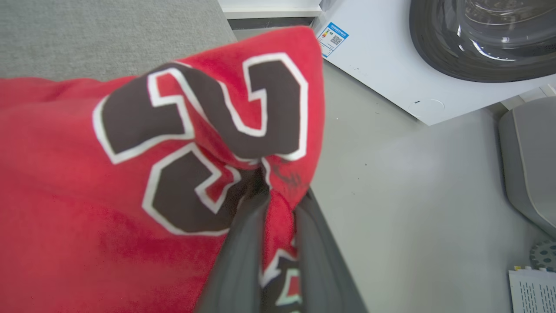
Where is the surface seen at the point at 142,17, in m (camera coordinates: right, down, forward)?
(-0.101, -0.103, 0.155)

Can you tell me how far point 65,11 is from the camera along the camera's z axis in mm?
128

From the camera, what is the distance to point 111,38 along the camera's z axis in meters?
0.138

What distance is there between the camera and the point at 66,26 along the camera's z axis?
0.126m

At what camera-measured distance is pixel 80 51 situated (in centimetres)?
12.6

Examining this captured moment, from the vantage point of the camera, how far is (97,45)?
0.132 meters

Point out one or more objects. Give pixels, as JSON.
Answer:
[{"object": "dark round door", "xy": [477, 38]}, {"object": "garment", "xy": [65, 209]}, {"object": "grey floor", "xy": [412, 195]}, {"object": "grey bin", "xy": [529, 160]}]

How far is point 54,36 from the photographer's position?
0.398ft

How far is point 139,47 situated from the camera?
147 millimetres

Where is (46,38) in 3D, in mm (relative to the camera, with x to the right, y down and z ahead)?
(-139, -70, 119)

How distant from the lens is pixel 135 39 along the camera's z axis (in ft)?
0.479
